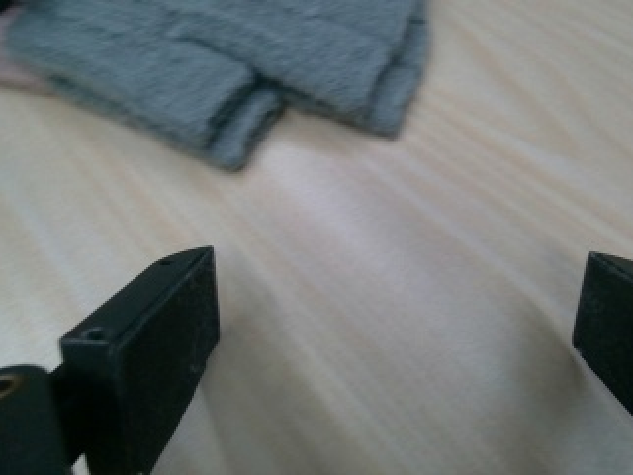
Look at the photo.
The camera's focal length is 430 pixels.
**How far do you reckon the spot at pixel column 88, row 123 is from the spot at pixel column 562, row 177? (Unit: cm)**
14.3

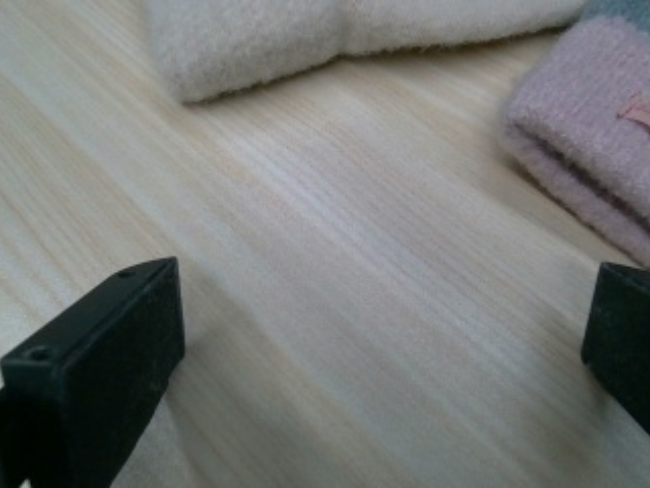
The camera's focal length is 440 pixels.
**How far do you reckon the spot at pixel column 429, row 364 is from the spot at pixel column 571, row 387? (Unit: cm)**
3.1

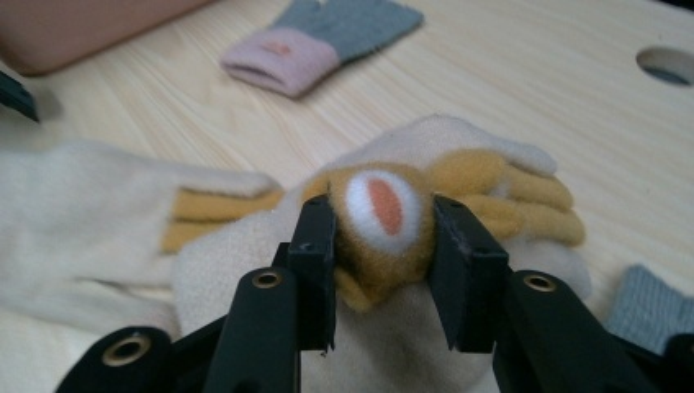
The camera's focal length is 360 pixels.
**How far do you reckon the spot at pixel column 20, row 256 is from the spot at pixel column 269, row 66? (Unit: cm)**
18.3

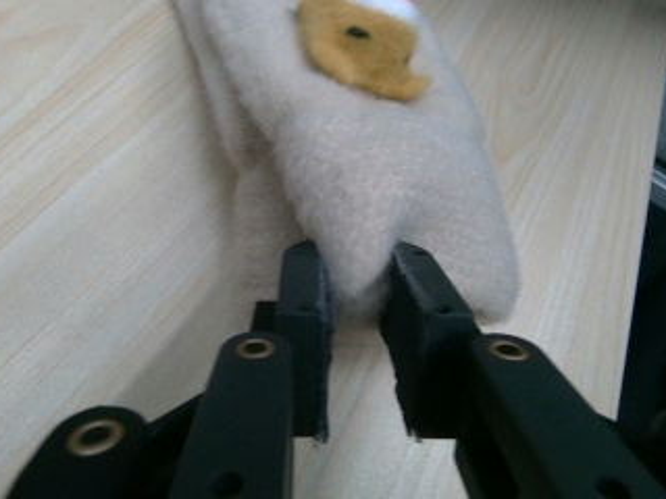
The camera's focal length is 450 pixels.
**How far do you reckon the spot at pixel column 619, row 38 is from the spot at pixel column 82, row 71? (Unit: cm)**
28.3

